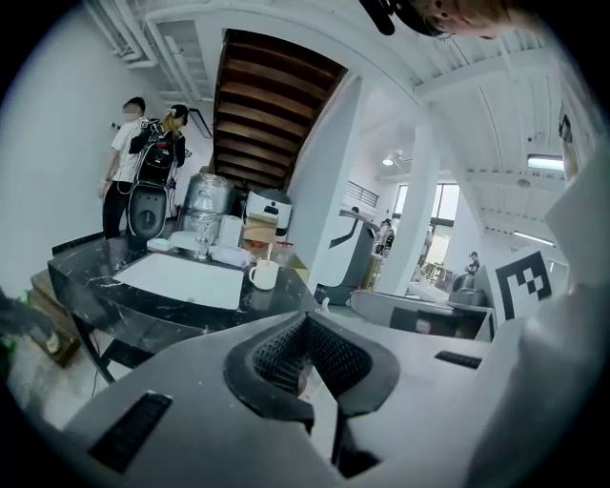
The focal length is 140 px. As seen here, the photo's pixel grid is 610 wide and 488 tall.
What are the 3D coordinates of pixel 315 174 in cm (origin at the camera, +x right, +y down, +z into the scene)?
(11.4, -76.4, 152.3)

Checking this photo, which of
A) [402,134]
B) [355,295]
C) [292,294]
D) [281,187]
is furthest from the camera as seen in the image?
[402,134]

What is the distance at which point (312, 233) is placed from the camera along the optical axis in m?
1.286

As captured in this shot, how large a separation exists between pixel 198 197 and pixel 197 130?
2.608m

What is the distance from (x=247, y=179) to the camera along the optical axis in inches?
94.14

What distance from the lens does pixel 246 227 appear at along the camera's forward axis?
1.341 metres

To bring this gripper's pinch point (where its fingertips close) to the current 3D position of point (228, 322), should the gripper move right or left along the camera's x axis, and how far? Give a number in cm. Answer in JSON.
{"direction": "left", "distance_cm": 20.5}

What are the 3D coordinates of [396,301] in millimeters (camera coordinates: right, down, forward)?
(84, 54, 114)

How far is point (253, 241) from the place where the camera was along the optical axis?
136.0 centimetres

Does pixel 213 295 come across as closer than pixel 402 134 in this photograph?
Yes

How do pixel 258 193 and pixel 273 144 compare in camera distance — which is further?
pixel 273 144

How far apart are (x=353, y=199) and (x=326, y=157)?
509.0 cm

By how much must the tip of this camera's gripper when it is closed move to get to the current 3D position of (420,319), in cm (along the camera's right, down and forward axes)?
(9.0, 1.2, -1.6)

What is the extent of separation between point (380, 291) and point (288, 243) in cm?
113.7

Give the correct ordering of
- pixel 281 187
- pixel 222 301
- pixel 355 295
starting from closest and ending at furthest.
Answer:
pixel 355 295 → pixel 222 301 → pixel 281 187

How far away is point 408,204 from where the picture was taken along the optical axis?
1.307 meters

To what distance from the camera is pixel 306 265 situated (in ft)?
4.096

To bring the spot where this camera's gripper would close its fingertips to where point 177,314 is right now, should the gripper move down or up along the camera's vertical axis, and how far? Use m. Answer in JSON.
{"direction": "down", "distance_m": 0.124}

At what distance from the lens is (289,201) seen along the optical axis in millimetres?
1718

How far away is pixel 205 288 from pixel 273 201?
1.310 meters

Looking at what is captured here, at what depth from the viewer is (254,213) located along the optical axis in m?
1.477

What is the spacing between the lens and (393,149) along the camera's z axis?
456.6cm

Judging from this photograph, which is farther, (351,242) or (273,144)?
(273,144)

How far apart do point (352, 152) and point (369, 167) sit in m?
6.086

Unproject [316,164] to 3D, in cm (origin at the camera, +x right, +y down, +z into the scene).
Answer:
(13.9, -90.6, 153.5)

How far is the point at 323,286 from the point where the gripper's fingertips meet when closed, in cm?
149.3

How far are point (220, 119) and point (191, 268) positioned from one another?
214.4cm
